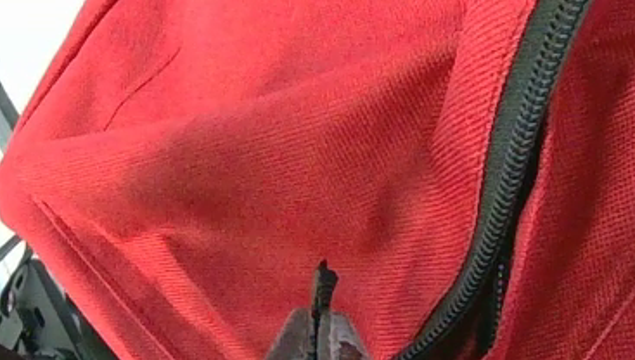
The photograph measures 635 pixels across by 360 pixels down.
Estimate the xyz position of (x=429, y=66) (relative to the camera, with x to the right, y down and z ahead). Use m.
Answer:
(0.027, -0.027, 0.184)

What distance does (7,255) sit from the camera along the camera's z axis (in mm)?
495

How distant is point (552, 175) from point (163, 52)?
0.142 meters

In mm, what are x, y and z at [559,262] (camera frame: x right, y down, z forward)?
(53, 18, 162)

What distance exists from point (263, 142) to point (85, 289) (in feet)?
0.277

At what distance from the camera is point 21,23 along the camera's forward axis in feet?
1.805

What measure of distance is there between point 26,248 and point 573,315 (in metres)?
0.402

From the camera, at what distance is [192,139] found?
20.3 centimetres

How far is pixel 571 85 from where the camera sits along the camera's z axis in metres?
0.157

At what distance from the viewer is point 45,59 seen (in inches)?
20.24

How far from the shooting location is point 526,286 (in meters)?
0.161

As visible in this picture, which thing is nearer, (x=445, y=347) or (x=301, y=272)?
(x=445, y=347)

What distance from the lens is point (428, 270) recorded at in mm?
180

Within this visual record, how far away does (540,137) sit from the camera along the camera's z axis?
0.494ft

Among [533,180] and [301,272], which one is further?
[301,272]

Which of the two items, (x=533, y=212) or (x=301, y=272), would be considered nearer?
(x=533, y=212)

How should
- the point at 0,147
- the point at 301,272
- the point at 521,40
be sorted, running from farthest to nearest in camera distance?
1. the point at 0,147
2. the point at 301,272
3. the point at 521,40

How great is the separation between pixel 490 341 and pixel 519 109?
0.179ft

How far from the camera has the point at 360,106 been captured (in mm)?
186

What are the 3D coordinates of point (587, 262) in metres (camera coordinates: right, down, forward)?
(0.059, 0.018, 0.162)

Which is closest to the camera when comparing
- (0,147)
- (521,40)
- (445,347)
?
(521,40)

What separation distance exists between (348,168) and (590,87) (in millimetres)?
61

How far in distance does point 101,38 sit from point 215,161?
0.086 metres
